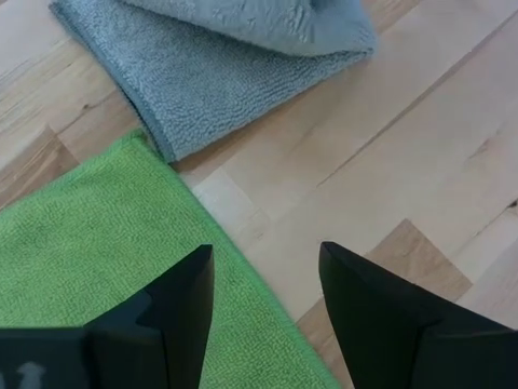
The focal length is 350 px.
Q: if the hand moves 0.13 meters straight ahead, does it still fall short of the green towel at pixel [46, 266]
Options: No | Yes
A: No
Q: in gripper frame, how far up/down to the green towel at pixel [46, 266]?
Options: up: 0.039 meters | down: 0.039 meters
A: down: 0.039 meters
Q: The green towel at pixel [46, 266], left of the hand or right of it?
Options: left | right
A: left
